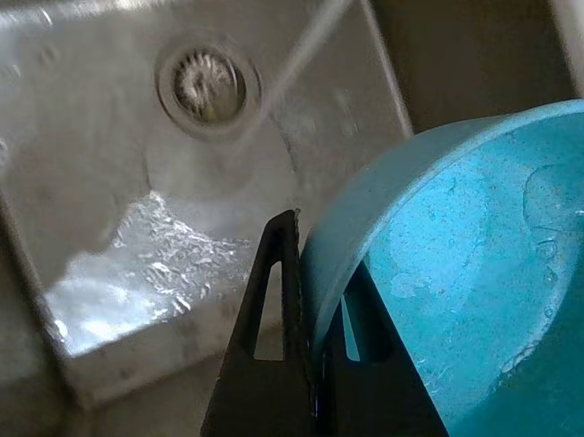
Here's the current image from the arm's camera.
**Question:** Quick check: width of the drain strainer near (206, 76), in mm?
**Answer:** 111

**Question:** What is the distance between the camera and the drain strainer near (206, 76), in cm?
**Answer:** 46.6

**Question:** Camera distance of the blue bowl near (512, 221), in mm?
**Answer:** 148

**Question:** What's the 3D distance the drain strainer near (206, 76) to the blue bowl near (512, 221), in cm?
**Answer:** 39.0

